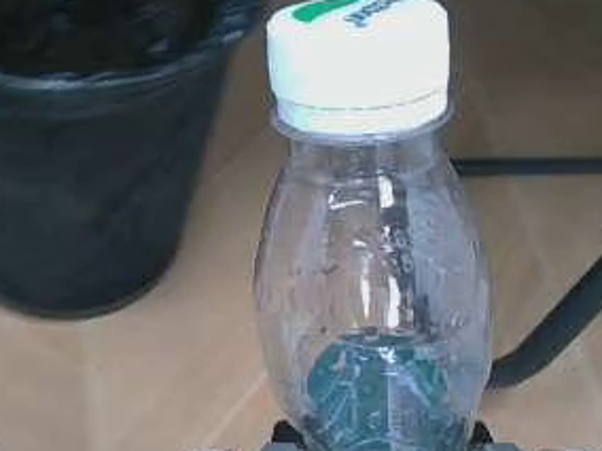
> Looking at this photo, is the spot at <530, 5> farther from the camera than the spot at <28, 314>? Answer yes or no.
Yes
> Which has the larger distance to the camera, the spot at <26, 401> or the spot at <588, 210>? Tell me briefly.
It would be the spot at <588, 210>.
> How far away from the viewer does the spot at <471, 53> sit? Tell me briefly.
Estimated at 860 millimetres.
> quick check: the spot at <5, 445> or the spot at <583, 104> closer to cam? Tell me briefly.
The nearer one is the spot at <5, 445>.
